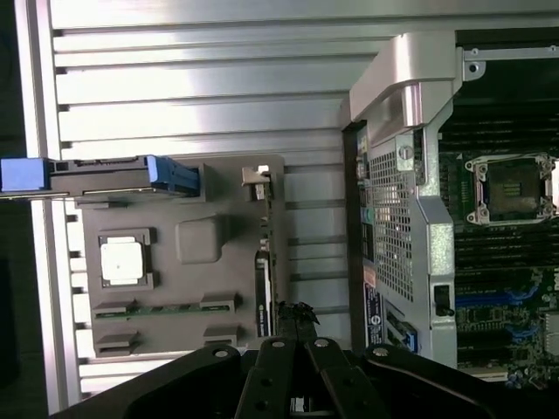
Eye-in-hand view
the spot at pixel (x=350, y=297) camera distance = 370 millimetres
measured depth of the spot at pixel (x=169, y=311) = 353 millimetres
the spot at pixel (x=423, y=71) distance to camera = 211 millimetres
depth of the spot at pixel (x=429, y=170) = 228 millimetres
depth at the spot at pixel (x=512, y=137) = 363 millimetres
the spot at pixel (x=350, y=297) distance from the spot at pixel (x=510, y=131) = 246 millimetres
the spot at pixel (x=510, y=131) range from camera = 362 millimetres
